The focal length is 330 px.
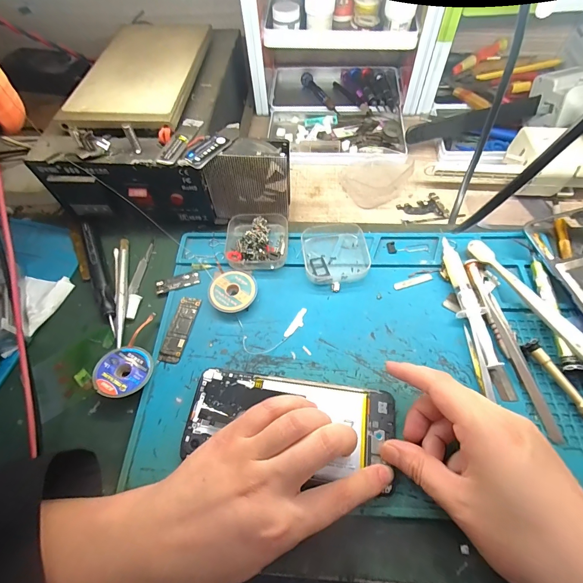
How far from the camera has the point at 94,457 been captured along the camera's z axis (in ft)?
0.809

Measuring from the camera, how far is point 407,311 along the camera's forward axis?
0.304 meters

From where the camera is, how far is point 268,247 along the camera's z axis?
33.7cm

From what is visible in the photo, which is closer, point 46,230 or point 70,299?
point 70,299

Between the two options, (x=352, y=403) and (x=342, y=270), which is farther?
(x=342, y=270)

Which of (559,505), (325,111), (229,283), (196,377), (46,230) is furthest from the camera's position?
(325,111)

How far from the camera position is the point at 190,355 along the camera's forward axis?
29.0 cm

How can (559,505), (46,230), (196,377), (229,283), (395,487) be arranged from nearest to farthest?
1. (559,505)
2. (395,487)
3. (196,377)
4. (229,283)
5. (46,230)

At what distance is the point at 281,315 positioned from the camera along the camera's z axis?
0.306m

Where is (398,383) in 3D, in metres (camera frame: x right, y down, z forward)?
(0.089, 0.076, 0.272)

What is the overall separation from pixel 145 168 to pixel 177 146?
0.036m

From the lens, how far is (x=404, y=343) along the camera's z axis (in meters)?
0.289

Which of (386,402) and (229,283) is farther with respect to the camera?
(229,283)

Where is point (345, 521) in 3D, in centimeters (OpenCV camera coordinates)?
(3.7, 15.8, 22.6)

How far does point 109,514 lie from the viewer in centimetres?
19.4

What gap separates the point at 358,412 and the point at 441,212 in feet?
0.781

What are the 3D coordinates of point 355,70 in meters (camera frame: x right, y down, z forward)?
(0.095, -0.329, 0.491)

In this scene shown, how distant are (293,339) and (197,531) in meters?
0.154

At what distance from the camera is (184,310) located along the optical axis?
309 mm

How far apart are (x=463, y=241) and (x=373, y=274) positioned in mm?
102

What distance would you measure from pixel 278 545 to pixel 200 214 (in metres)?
0.290

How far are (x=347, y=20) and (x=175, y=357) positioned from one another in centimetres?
45.0

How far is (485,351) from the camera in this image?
0.271 meters
